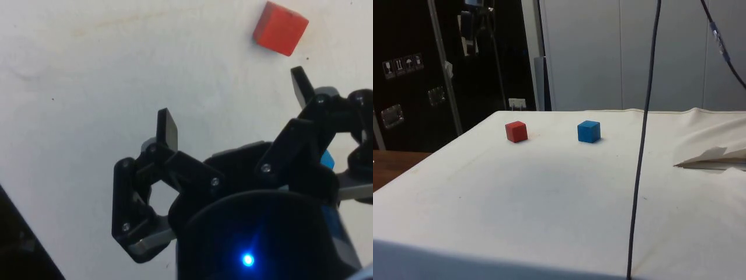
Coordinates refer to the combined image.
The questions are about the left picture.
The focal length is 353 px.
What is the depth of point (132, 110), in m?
0.564
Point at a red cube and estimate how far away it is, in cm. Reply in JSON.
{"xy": [280, 28], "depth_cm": 44.5}
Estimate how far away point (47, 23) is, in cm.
50.1
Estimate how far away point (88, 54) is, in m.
0.521
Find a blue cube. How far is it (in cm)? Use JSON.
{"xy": [328, 158], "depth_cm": 55.1}
